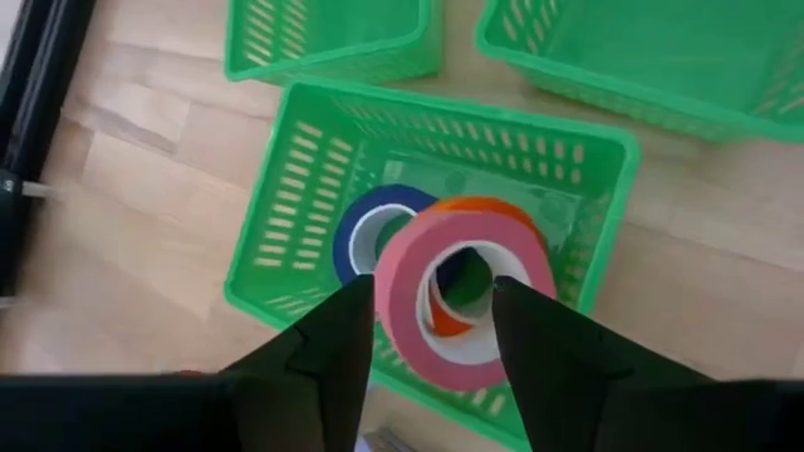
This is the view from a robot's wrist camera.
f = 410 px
**To point directly at the small green plastic basket at 302,163, which way does the arm need to shift in the wrist camera view, upward or downward? Tell me briefly.**
Direction: up.

**If you want to line up with the pink tape roll at 464,298, is it a left or a right move? Tell me briefly.**
Right, no doubt.

**Determine if the end effector, advanced 5 in along its pointing direction, would still be short of the pink tape roll at 464,298. (yes/no)**
no

